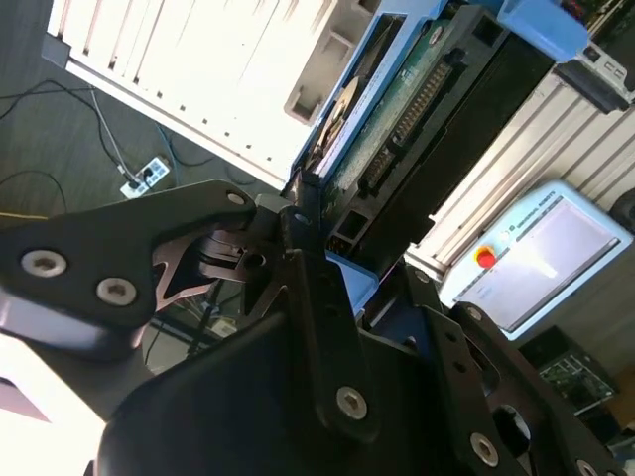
Of the disk at pixel [398, 108] and point [72, 190], the shallower in depth is the disk at pixel [398, 108].
Point [24, 180] is at a depth of 162.2 cm.
Taking depth into account, the disk at pixel [398, 108] and point [492, 452] are 9.1 cm apart.
Measured from the camera, the farther of point [580, 82] and point [492, 452] is point [580, 82].
The camera sees point [438, 187] at a depth of 12.0 cm.
The z-distance from the camera to point [88, 339] is 6.5 cm.
